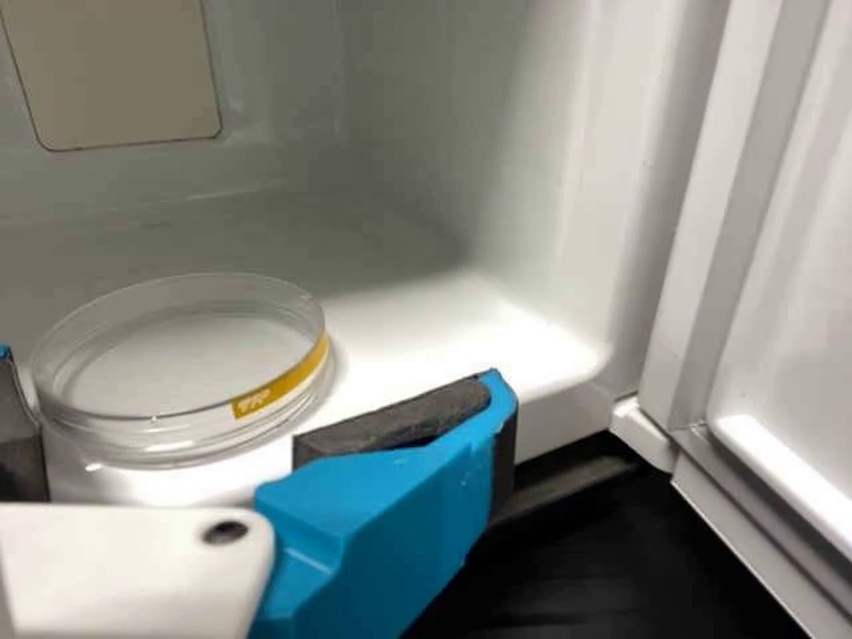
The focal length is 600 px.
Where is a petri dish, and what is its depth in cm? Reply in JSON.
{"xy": [179, 369], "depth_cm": 22.9}
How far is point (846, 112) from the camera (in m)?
0.134
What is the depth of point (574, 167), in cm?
22.2
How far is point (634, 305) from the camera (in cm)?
22.2
